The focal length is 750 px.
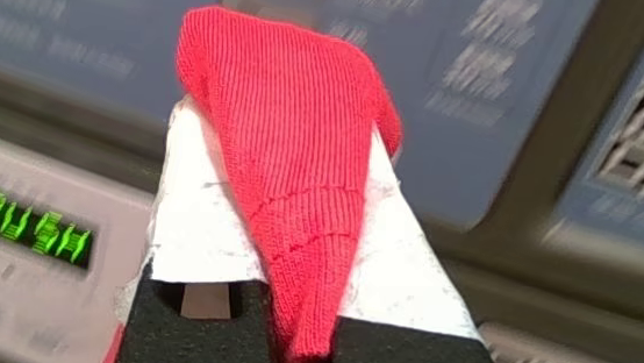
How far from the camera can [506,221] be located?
242 millimetres

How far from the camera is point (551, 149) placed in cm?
22.6

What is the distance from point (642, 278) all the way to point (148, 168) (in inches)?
6.21

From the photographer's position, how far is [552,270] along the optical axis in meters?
0.251

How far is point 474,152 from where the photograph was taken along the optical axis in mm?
230

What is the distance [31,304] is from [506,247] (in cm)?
18.3

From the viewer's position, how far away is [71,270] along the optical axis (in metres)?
0.281

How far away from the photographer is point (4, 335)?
12.14 inches

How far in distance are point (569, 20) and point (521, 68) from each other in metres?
0.017

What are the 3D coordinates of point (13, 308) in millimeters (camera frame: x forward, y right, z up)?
(299, -127, -53)

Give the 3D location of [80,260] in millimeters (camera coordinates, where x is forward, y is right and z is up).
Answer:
(277, -91, -30)

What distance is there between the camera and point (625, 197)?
0.232 metres

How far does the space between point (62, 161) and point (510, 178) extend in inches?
5.78

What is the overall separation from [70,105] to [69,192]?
0.037 m

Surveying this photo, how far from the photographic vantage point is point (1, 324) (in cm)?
30.5

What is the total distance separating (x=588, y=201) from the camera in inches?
9.23

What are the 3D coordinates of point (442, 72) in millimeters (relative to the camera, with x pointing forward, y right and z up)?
(216, 33, 31)

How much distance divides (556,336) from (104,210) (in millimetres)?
159
